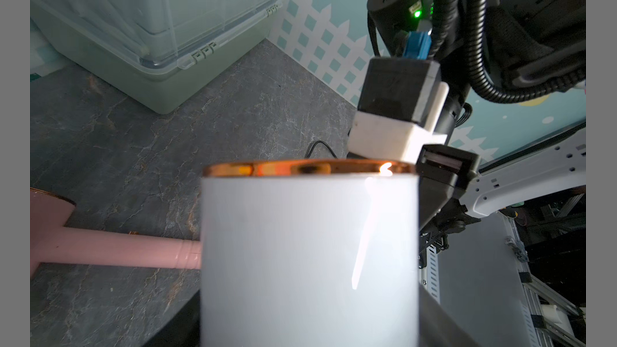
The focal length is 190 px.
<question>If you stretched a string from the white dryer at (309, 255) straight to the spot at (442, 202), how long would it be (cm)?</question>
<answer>Close to 13.4cm.</answer>
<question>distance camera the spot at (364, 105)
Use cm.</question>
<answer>The camera is 9.5cm from the spot at (364, 105).</answer>
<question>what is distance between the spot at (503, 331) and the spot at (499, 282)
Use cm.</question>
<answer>Around 13.0cm.</answer>
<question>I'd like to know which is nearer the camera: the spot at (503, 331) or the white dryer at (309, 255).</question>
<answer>The white dryer at (309, 255), it seems.</answer>
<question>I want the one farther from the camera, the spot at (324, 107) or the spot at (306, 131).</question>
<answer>The spot at (324, 107) is the farther one.</answer>
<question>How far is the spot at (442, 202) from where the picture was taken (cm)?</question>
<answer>About 14.1cm.</answer>
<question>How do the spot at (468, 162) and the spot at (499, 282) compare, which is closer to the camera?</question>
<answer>The spot at (468, 162) is in front.</answer>
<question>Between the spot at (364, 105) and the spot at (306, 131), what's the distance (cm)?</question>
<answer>Somewhere around 40.3cm.</answer>
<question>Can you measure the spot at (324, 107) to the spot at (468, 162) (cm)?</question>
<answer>Roughly 46.0cm.</answer>
